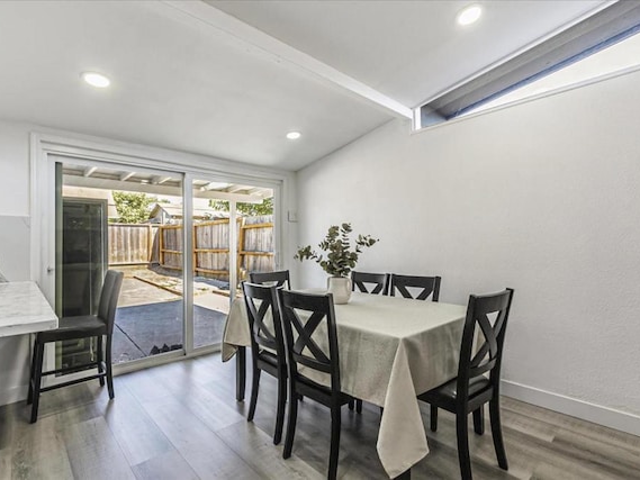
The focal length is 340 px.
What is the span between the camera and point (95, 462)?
1.87 m

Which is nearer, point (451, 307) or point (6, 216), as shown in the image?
point (451, 307)

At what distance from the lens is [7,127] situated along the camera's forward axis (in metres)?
2.61

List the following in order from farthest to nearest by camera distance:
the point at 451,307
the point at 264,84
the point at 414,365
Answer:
the point at 264,84, the point at 451,307, the point at 414,365

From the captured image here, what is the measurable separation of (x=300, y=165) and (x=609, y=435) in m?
3.74

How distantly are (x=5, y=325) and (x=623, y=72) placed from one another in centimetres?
340

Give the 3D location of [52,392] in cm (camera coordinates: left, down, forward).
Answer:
(213, 122, 275)

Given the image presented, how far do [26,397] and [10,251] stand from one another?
44.4 inches

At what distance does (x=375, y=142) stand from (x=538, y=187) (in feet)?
5.39

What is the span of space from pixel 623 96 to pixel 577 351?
171 centimetres

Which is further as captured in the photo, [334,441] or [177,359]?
[177,359]

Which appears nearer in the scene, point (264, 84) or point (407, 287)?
point (264, 84)

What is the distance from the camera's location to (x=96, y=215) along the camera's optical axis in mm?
3073

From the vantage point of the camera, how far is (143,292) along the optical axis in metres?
3.38

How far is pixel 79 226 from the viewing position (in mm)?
2996

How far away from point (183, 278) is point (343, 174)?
2081 mm

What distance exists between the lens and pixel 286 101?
2826 millimetres

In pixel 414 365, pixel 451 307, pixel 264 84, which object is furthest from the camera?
pixel 264 84

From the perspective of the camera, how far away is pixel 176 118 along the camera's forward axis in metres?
2.84

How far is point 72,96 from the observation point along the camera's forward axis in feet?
7.88

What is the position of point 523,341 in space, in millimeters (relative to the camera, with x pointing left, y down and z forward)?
(-1570, 779, 2542)

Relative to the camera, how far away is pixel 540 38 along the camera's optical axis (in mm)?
2411

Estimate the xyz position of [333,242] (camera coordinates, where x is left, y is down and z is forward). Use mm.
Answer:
(-98, 16, 2342)
